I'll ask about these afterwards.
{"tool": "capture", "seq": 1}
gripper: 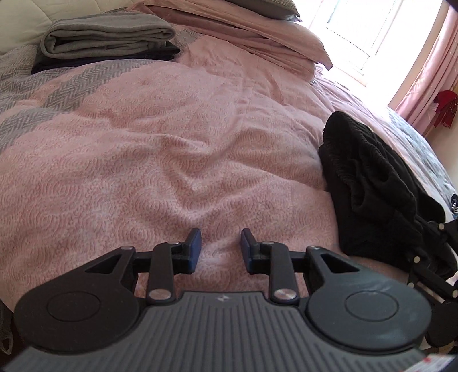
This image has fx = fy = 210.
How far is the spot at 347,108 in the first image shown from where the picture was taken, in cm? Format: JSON {"answer_cm": 57.1}
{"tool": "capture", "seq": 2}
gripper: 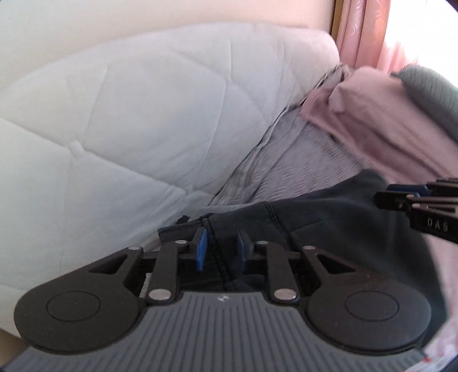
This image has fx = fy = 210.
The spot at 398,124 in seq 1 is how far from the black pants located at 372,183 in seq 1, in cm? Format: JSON {"answer_cm": 120.2}
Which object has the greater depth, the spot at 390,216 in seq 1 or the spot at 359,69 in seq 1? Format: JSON {"answer": "spot at 359,69 in seq 1"}
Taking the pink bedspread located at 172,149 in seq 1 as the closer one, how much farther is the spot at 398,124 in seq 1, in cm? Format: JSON {"answer_cm": 71.4}
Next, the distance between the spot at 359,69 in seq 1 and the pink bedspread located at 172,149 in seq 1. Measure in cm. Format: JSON {"answer_cm": 292.8}
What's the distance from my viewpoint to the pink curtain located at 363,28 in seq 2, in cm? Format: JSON {"answer_cm": 95.0}
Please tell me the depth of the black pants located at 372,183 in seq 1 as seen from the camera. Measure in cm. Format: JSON {"answer_cm": 17.6}
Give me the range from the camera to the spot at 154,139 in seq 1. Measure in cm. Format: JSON {"answer_cm": 19.3}
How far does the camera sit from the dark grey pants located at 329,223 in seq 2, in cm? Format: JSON {"answer_cm": 19.5}
